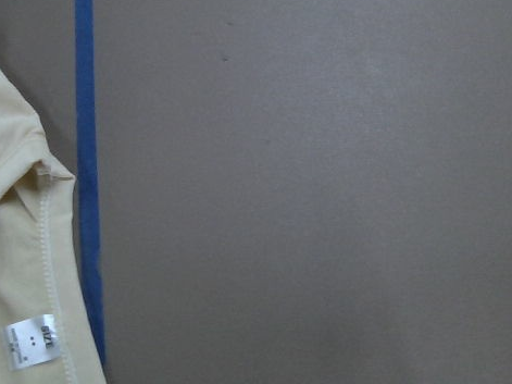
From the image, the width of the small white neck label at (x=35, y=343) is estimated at 2 cm.
